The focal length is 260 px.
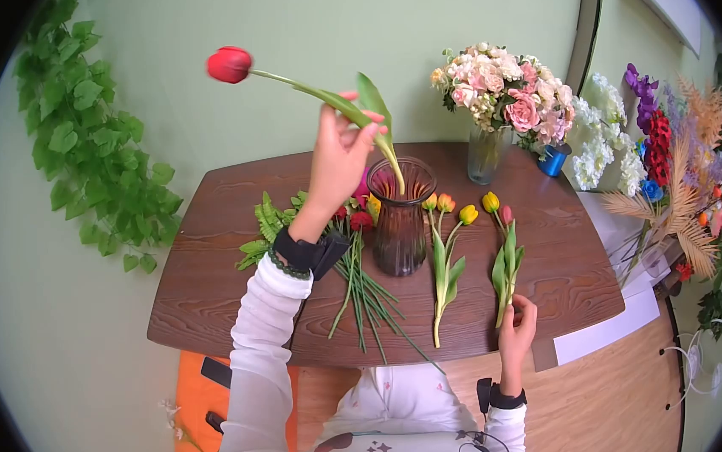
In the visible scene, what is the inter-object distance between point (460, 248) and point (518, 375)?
28.2 centimetres

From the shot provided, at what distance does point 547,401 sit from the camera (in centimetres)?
77.6

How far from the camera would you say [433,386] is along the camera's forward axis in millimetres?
462

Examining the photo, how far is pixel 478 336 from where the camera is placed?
405mm

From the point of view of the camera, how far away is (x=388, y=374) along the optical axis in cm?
49.1

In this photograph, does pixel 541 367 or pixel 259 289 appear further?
pixel 541 367

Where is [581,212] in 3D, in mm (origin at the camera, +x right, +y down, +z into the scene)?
(609, -45, 528)

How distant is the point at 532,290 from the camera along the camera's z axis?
434mm

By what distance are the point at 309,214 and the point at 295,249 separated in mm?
46

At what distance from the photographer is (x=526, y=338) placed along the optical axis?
331 mm

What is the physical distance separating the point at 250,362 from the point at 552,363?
3.721 ft

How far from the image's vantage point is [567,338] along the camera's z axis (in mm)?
742

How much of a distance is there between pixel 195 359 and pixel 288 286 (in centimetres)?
81.2

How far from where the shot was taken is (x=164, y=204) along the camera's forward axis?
2.155 ft

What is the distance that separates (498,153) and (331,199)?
17.95 inches

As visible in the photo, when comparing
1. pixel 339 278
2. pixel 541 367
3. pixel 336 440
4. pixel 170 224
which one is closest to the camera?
pixel 336 440

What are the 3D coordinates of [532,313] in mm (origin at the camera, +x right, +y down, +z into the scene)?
(290, 145, 353)

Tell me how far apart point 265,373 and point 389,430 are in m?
0.30

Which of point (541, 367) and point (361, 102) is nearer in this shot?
point (361, 102)

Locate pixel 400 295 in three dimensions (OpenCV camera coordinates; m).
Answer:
(0.073, 0.130, 0.474)

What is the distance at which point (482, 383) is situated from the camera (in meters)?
0.37

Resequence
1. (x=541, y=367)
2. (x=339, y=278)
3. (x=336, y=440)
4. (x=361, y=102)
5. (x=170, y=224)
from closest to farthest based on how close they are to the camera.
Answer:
(x=336, y=440) < (x=361, y=102) < (x=339, y=278) < (x=170, y=224) < (x=541, y=367)
